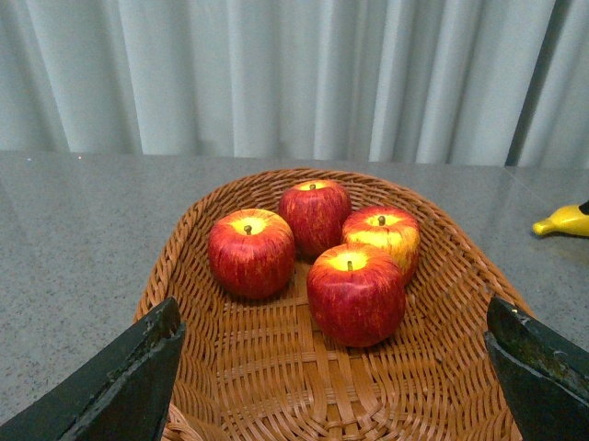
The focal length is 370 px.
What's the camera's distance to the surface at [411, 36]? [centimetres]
Along the camera's viewing axis, the surface at [411, 36] is 56.5 centimetres out.

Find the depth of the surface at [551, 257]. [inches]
Measured from the camera, the surface at [551, 257] is 15.5 inches away.

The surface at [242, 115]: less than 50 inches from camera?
yes

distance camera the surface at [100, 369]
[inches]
The surface at [100, 369] sits 2.7 inches from the camera.

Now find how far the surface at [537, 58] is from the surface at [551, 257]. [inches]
The straight-line distance between the surface at [551, 257] and the surface at [537, 58] is 13.2 inches.

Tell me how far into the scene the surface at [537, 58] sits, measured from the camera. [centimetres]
In this image, the depth of the surface at [537, 58] is roughly 54.5 centimetres.

